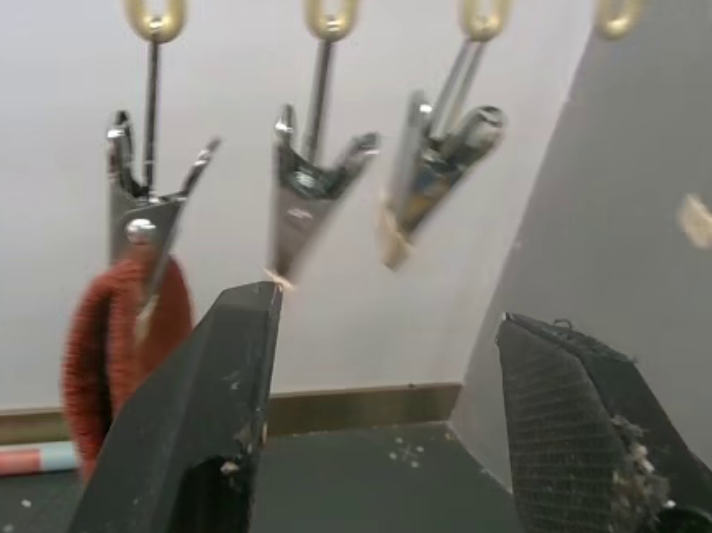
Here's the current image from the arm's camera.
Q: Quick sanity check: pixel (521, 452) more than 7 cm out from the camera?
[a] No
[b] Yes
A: b
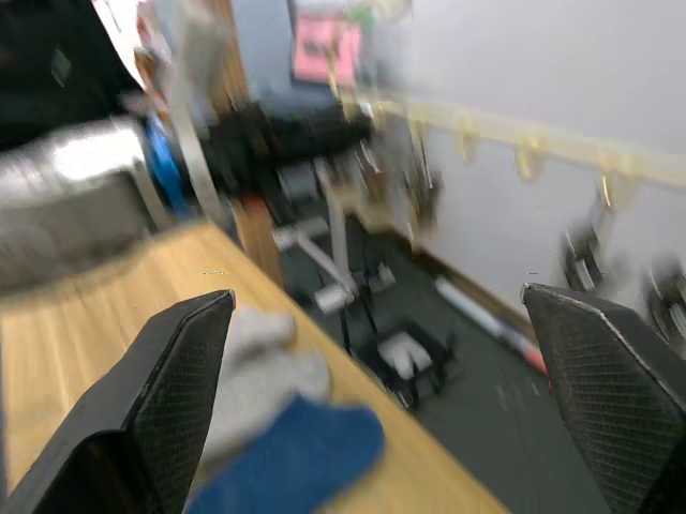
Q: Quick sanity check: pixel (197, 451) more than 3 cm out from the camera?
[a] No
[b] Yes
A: b
